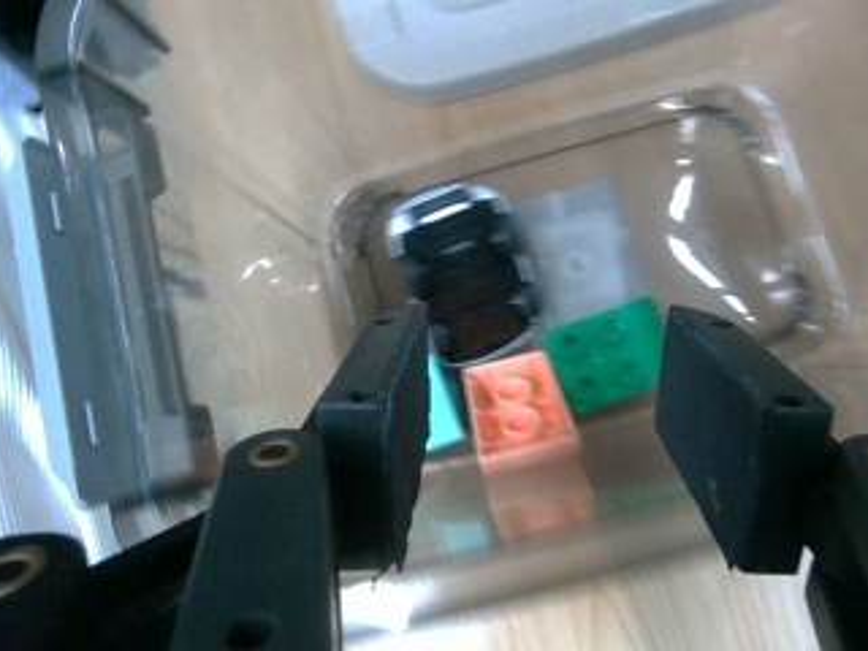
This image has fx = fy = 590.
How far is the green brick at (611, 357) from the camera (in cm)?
21.2
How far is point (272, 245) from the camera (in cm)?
25.3
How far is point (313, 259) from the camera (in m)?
0.251
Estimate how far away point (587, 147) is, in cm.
24.9
